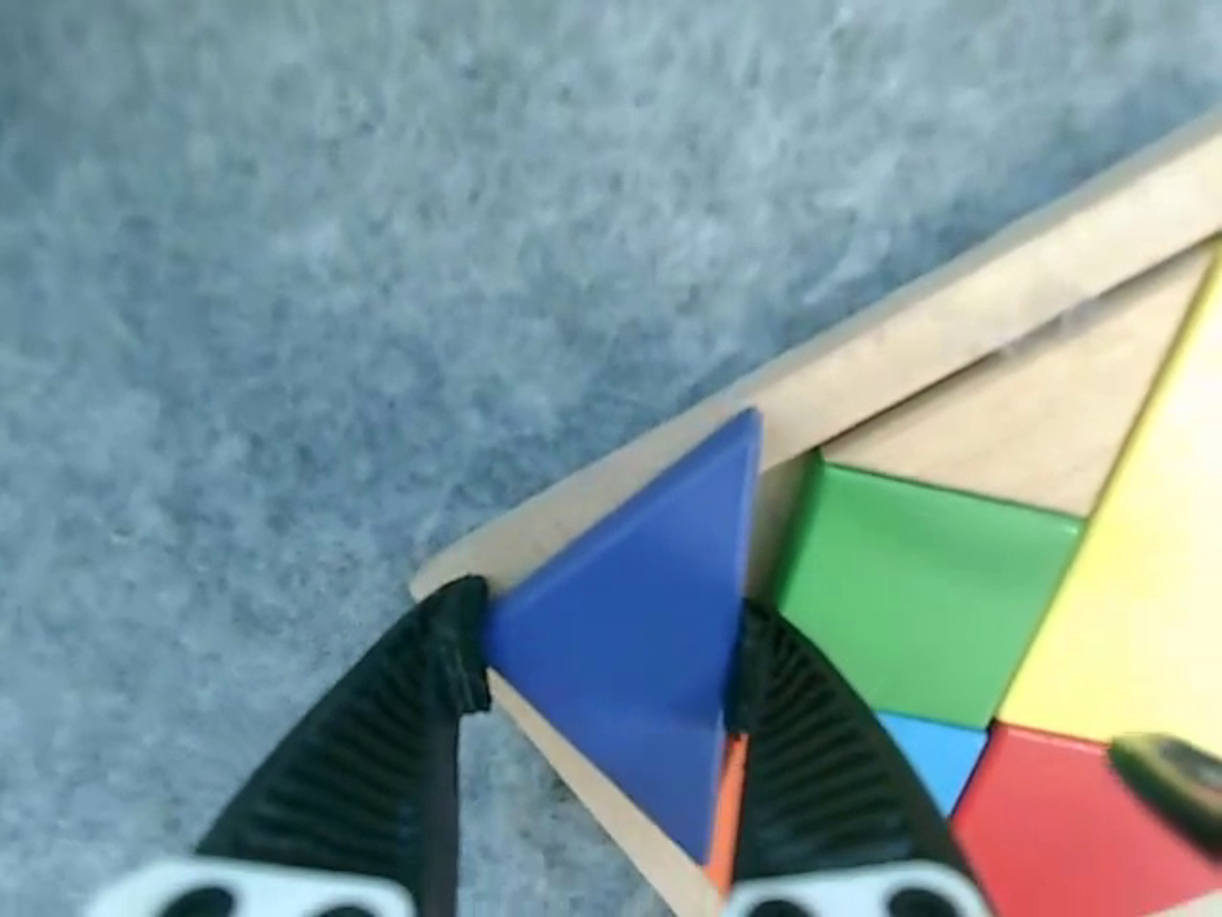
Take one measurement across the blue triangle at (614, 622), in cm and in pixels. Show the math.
True size ≈ 3.1 cm
Edges: (494, 606), (736, 639)
Size in pixels = √((736 - 494)² + (639 - 606)²) = 244 px
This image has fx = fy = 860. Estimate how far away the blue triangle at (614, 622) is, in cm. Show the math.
Distance from the camera = focal length · true size / size in pixels = 860 · 3.1 / 244 = 10.9 cm
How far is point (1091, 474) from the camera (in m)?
0.110
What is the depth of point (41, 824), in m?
0.150
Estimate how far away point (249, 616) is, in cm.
13.1
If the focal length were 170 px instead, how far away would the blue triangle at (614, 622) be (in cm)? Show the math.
Distance from the camera = focal length · true size / size in pixels = 170 · 3.1 / 244 = 2.2 cm
